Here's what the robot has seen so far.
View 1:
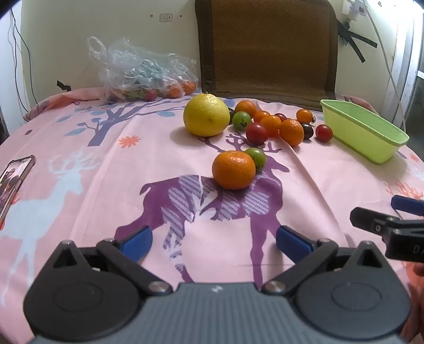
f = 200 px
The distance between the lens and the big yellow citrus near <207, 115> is 24 cm.
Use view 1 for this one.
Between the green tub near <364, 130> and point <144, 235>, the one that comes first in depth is point <144, 235>.
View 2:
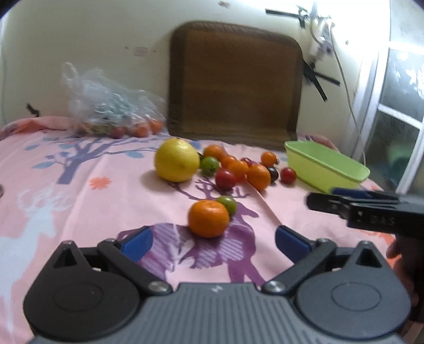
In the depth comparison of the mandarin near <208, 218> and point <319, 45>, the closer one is the mandarin near <208, 218>.
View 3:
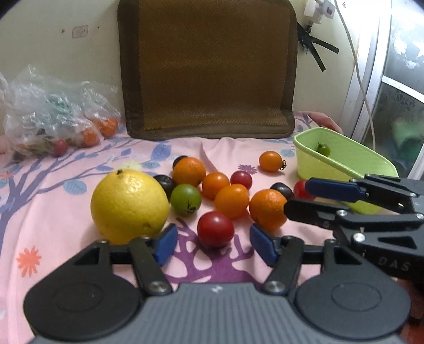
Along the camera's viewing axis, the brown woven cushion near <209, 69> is 34 cm out.
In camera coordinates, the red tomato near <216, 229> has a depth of 14 cm.
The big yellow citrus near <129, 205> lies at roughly 12 cm from the camera.
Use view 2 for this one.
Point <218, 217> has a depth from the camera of 18 cm.
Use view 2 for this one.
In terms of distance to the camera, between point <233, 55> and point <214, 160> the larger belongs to point <233, 55>.
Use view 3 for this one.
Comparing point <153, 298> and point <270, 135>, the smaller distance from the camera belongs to point <153, 298>.
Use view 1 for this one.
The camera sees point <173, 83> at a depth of 40 cm.
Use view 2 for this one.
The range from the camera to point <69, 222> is 16 cm.
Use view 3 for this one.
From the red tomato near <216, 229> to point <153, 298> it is 9 cm.
